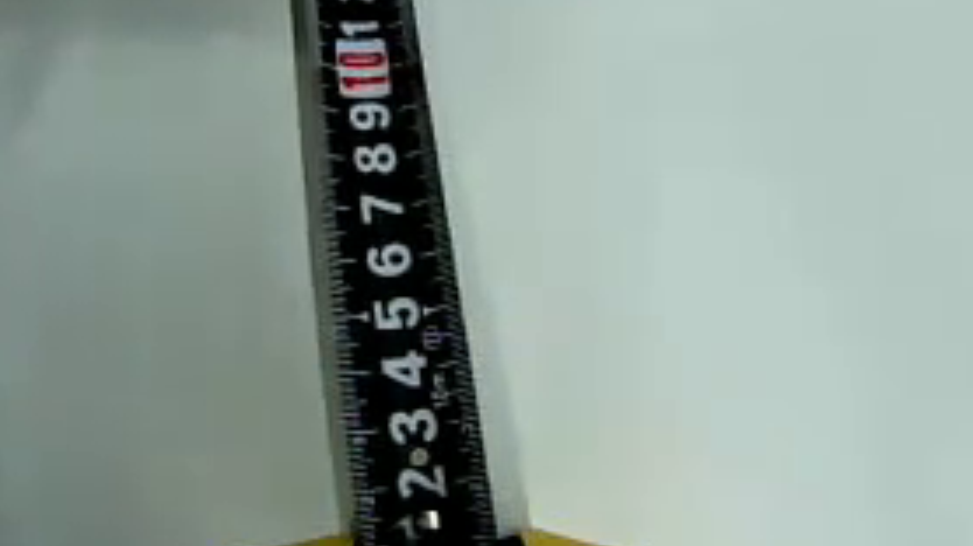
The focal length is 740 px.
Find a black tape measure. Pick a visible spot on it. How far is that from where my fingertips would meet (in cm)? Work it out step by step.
Where the fingertips would meet: pixel (458, 504), depth ≈ 12.5 cm
Black tape measure: pixel (397, 337), depth ≈ 12.0 cm
Forward = object depth - fingertip depth = 12.0 - 12.5 = -0.5 cm
Right of the fingertips ≈ -1.1 cm
Down from the fingertips ≈ -3.3 cm
Distance = √(forward² + right² + down²) = √((-0.5)² + (-1.1)² + (-3.3)²) = 3.5 cm
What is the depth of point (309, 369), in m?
0.137
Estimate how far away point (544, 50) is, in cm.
15.8
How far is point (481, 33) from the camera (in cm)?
16.0
